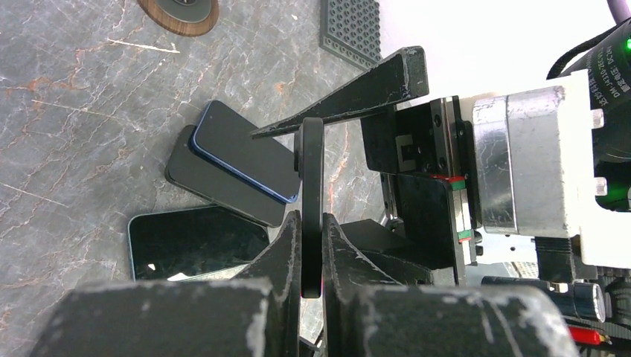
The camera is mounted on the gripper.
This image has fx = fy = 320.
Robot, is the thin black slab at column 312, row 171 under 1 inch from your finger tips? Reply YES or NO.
NO.
